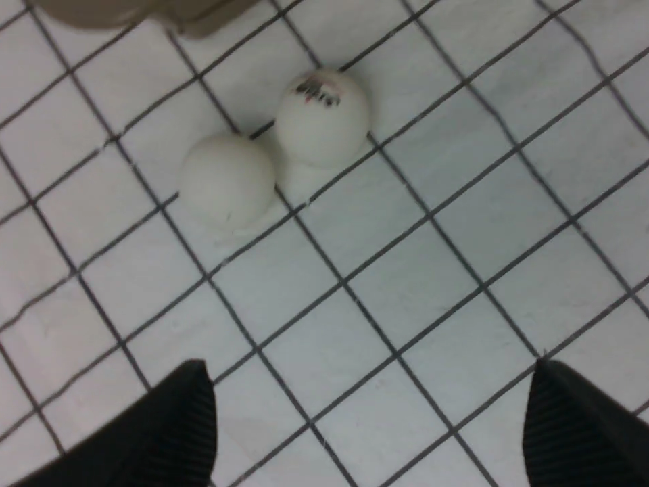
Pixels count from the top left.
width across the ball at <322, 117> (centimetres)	3.8
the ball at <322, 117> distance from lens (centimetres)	24.4
